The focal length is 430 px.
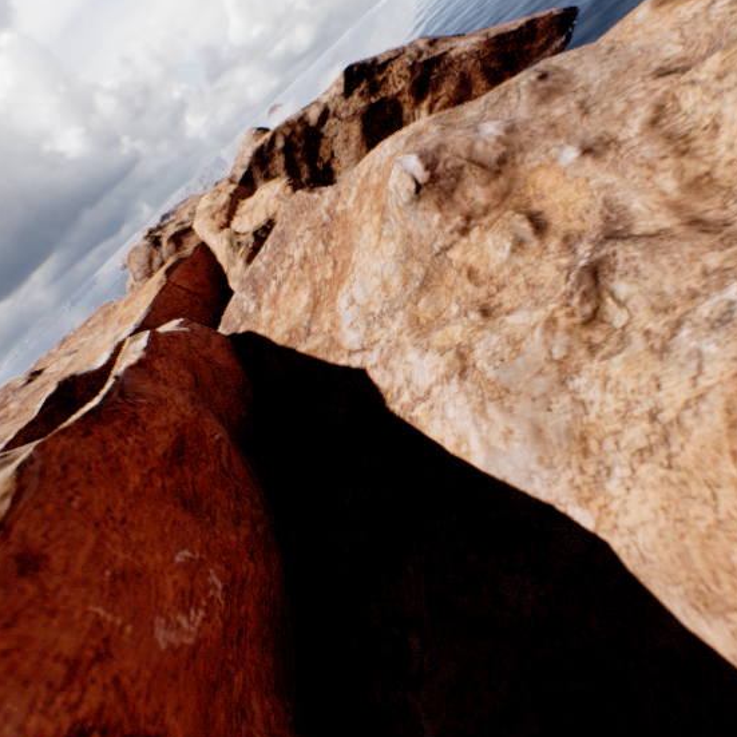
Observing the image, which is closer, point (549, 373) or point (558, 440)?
point (558, 440)

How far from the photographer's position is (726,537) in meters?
7.05

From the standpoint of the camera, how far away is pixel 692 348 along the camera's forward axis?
8092mm

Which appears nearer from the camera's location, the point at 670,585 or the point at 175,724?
the point at 175,724

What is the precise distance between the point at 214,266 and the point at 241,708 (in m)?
33.2

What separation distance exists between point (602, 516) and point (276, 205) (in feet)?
104

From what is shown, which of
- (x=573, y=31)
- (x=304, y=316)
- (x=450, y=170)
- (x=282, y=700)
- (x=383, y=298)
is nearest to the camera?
(x=282, y=700)

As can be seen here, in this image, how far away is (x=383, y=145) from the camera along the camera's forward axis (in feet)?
61.7

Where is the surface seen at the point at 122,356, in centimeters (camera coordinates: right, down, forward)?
(-947, -52, 1625)

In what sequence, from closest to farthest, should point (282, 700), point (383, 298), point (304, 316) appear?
point (282, 700) < point (383, 298) < point (304, 316)

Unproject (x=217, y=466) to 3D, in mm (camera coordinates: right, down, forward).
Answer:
(-4605, 2920, 13071)

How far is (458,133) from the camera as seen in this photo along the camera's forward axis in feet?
48.5

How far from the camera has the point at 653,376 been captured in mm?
8503

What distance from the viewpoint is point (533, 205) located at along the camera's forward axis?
13.3 metres

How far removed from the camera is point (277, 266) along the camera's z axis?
2230 centimetres

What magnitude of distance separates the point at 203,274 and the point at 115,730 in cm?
3282

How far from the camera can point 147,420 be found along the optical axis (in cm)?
1070

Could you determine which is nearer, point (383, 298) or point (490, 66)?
point (383, 298)

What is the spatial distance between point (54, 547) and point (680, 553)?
10145mm

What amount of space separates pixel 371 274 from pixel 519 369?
8372 mm

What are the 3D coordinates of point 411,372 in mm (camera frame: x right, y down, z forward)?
(1399, 82, 14163)

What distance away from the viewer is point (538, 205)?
518 inches

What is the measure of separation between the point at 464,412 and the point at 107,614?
28.3 feet
